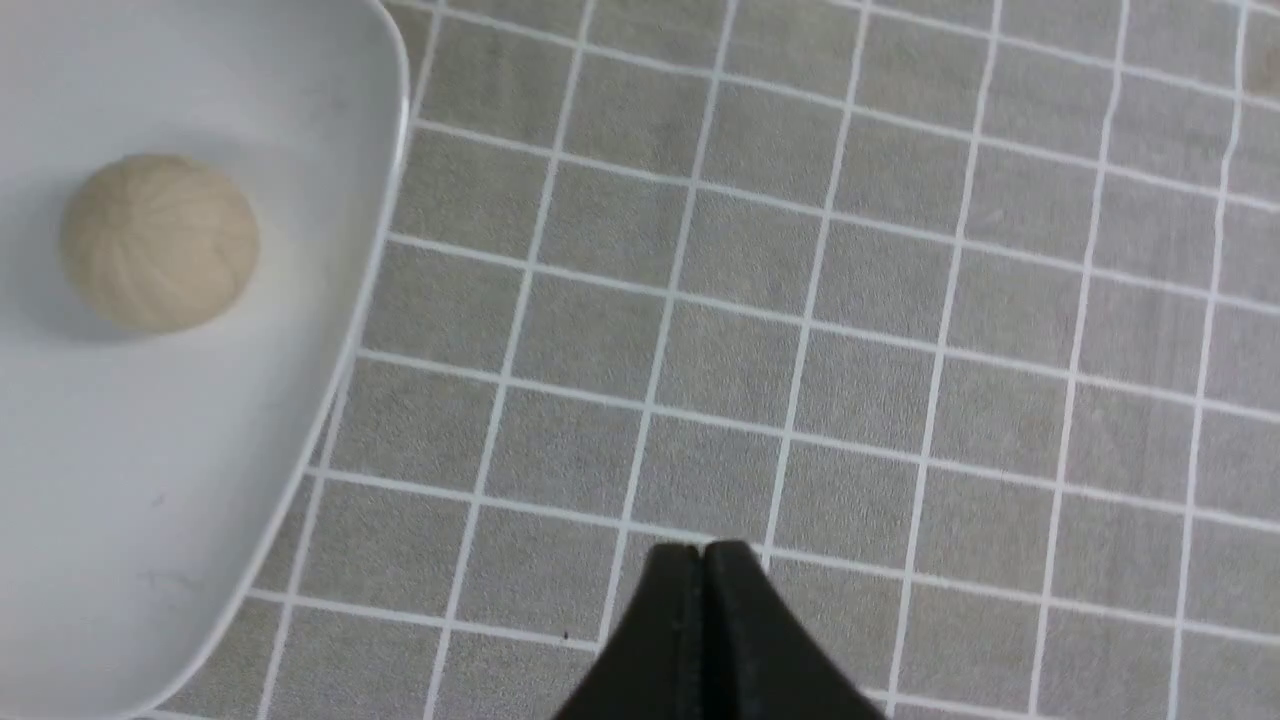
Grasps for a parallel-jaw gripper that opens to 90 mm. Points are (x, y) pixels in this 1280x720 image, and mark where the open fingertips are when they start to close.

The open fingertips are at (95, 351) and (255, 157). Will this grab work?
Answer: Yes

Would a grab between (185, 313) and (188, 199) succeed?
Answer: No

